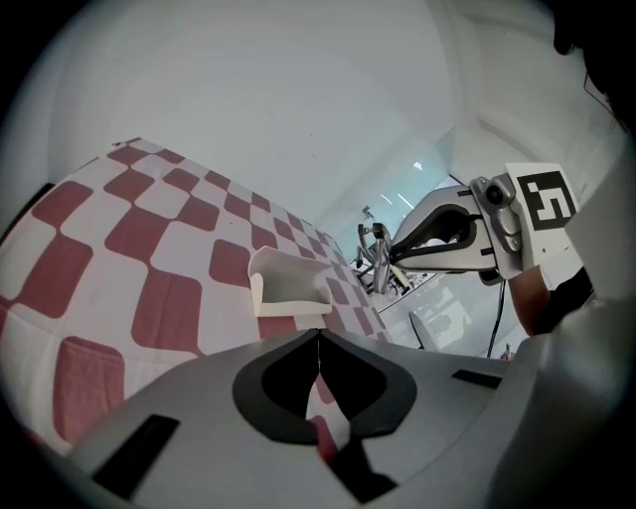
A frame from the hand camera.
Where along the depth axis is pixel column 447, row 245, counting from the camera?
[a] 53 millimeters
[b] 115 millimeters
b
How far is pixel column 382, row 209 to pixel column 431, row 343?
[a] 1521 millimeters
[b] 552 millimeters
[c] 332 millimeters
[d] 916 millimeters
a
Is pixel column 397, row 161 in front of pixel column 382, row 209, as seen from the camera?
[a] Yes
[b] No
a
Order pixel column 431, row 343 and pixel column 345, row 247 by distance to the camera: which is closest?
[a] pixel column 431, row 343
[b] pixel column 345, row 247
a
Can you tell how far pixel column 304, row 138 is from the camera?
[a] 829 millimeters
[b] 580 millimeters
a
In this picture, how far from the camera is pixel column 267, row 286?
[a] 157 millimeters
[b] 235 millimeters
b
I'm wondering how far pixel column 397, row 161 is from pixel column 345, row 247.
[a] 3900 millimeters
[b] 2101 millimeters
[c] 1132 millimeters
c
